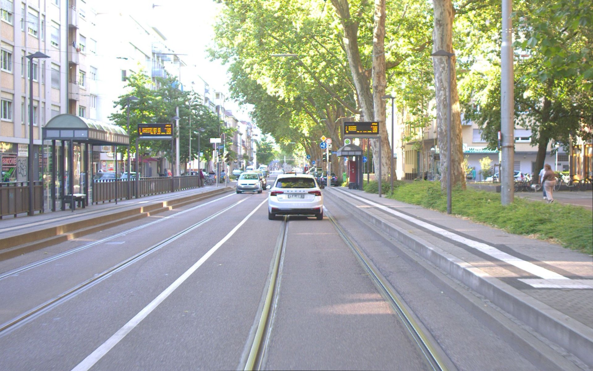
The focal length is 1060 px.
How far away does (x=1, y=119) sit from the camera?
189ft

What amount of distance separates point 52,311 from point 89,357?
9.92 ft

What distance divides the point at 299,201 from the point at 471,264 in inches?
742

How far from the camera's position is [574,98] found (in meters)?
67.3

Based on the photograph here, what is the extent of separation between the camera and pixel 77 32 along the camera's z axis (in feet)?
249

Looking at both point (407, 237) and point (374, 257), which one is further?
point (407, 237)

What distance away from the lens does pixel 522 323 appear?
9396 mm

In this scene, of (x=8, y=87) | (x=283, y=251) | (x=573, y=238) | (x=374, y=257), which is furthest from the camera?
(x=8, y=87)

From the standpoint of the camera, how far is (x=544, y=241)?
59.0 feet

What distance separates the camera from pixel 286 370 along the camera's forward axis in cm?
803

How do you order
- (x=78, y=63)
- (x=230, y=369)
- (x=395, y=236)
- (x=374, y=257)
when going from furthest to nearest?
(x=78, y=63), (x=395, y=236), (x=374, y=257), (x=230, y=369)

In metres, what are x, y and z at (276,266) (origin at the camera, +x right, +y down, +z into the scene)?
(-0.28, 1.33, 16.78)

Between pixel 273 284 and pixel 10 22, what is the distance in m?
48.7

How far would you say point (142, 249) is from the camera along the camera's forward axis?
20494 millimetres

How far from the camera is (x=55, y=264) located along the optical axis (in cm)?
1714

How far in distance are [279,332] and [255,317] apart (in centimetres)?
95

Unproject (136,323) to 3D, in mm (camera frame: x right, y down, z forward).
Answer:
(-1540, 1368, 10317)

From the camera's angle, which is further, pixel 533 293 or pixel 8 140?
pixel 8 140

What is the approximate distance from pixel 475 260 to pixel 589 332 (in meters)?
6.08

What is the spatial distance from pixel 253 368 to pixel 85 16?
72360 millimetres

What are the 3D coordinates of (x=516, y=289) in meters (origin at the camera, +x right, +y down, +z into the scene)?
(2.19, 1.05, 10.46)

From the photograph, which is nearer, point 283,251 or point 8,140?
point 283,251

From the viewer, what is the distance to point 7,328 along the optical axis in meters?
10.3
